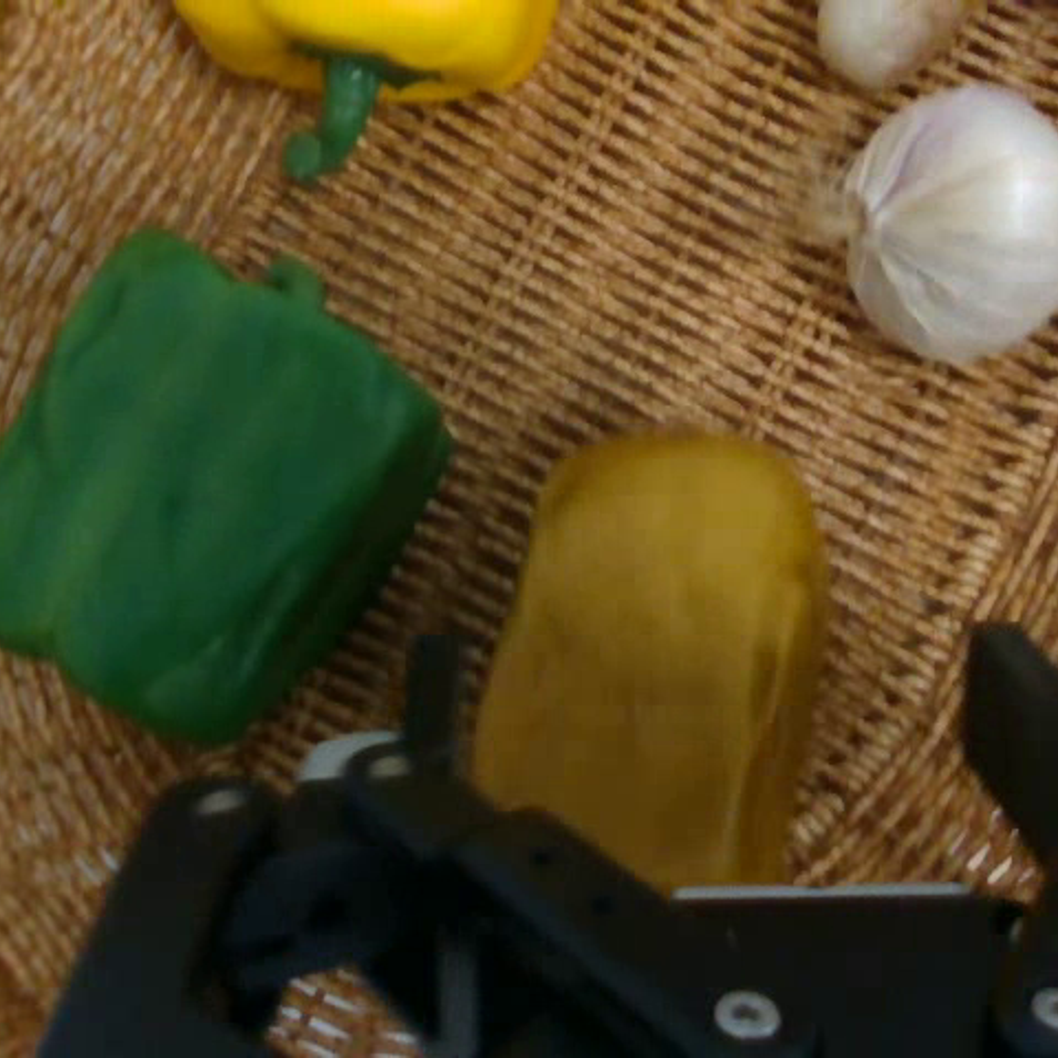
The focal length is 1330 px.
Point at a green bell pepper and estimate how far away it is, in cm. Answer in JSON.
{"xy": [197, 488], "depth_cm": 21.5}
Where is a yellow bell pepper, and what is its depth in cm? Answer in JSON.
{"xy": [373, 34], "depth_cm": 23.3}
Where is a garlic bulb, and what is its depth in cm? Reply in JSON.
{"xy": [968, 214], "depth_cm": 23.5}
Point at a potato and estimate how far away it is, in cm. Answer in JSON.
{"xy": [660, 649], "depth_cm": 21.5}
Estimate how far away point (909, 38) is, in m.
0.264
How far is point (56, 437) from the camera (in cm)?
21.8
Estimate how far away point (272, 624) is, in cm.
22.0
